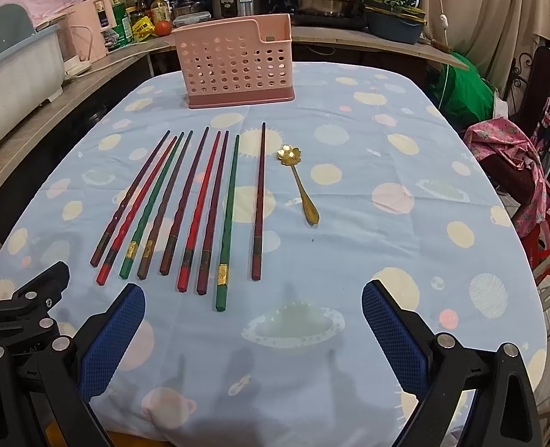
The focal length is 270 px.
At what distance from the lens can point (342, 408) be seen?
0.487ft

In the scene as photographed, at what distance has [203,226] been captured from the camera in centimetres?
25.4

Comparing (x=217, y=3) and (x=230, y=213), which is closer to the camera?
(x=230, y=213)

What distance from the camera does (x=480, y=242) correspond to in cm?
22.5

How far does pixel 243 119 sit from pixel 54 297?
348mm

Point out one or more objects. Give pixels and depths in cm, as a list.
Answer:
- pink perforated holder (238, 61): 36.0 cm
- dark chopstick (258, 202): 26.9 cm
- counter (405, 189): 27.4 cm

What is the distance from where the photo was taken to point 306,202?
0.877 ft

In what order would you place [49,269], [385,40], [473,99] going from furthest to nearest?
[473,99] > [385,40] > [49,269]

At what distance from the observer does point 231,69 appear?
370 mm

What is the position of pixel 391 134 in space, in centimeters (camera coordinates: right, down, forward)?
(17.0, -12.5, 34.5)

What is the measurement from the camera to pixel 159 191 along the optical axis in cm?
29.1

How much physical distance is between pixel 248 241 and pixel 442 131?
36.3cm

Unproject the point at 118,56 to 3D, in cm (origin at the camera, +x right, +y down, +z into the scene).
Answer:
(-47.2, -51.2, 59.9)

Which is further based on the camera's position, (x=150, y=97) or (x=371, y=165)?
(x=150, y=97)

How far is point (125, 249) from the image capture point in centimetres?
23.9

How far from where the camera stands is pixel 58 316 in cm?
18.6

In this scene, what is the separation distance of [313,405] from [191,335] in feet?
0.342

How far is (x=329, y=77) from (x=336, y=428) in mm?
570
